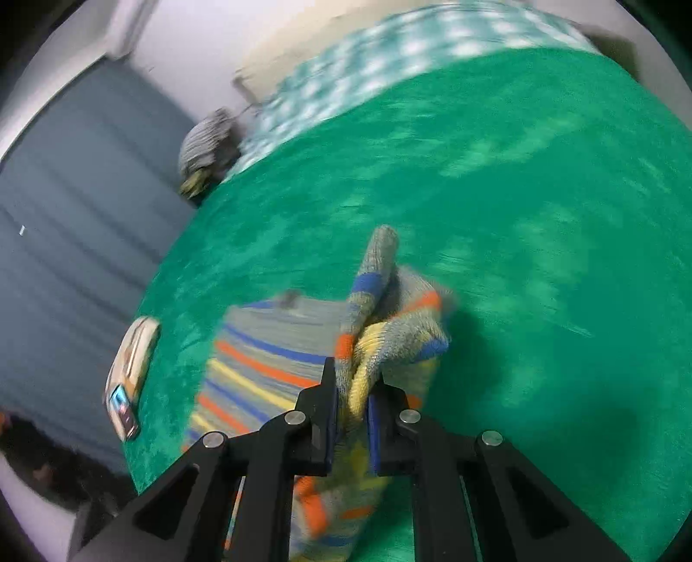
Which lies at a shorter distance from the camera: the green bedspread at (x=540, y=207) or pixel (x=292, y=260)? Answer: the green bedspread at (x=540, y=207)
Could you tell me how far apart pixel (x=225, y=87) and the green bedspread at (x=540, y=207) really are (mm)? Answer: roughly 2232 mm
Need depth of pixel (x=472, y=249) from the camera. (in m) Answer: roughly 0.187 m
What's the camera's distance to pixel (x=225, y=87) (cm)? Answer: roughly 138.5 cm
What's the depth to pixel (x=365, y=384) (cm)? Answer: roughly 9.1 cm
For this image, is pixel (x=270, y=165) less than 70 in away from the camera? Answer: yes
